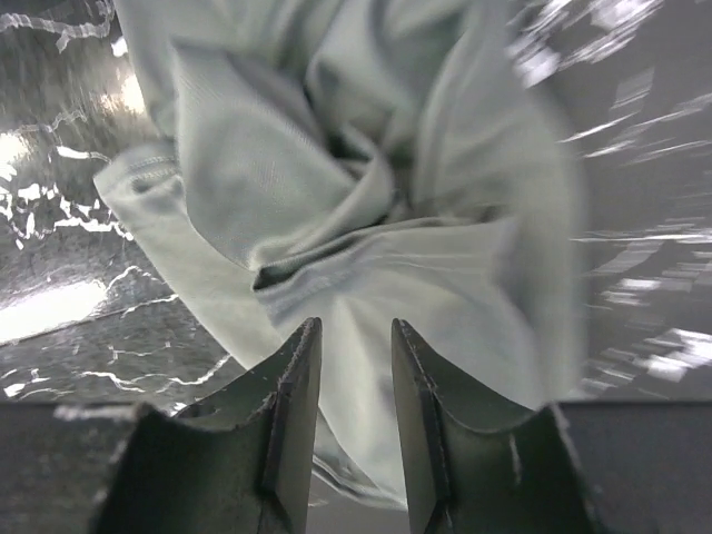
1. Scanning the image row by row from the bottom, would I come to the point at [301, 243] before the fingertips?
No.
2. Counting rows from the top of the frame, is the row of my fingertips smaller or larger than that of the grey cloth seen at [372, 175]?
The row number is larger for the fingertips.
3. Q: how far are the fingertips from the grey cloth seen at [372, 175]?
I'd put it at 6.7 centimeters.
